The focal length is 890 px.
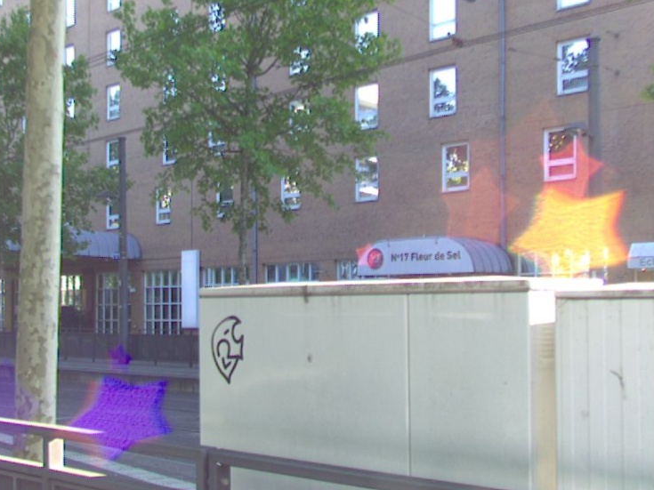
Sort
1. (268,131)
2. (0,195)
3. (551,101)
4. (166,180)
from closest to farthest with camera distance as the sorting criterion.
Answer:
(268,131) → (0,195) → (551,101) → (166,180)

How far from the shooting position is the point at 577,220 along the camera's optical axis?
98.2ft

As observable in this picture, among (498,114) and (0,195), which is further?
(498,114)

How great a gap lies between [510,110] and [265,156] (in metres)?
15.1

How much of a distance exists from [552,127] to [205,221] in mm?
14075

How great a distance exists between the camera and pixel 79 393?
18.6 meters

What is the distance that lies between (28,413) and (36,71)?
40.0 feet

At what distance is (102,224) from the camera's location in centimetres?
4499

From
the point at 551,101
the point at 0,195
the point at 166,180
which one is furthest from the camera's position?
the point at 166,180

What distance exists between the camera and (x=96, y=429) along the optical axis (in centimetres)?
1230

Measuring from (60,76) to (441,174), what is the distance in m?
30.0

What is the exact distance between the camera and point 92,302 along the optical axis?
4516cm

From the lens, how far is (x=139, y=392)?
61.4 ft

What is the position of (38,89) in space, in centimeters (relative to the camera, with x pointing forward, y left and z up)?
(374, 124, 65)

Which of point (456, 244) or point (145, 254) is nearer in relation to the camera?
point (456, 244)

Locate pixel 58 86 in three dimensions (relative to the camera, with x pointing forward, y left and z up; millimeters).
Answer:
(3761, 1157, 663)

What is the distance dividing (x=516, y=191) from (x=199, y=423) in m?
20.4

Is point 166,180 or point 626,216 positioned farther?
point 166,180

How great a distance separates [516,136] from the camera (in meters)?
31.4

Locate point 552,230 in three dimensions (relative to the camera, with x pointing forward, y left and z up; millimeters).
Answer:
(30353, -7337, 410)

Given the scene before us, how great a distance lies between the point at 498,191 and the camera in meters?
31.6

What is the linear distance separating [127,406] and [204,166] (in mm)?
6747

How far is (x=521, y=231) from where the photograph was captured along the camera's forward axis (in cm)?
3105
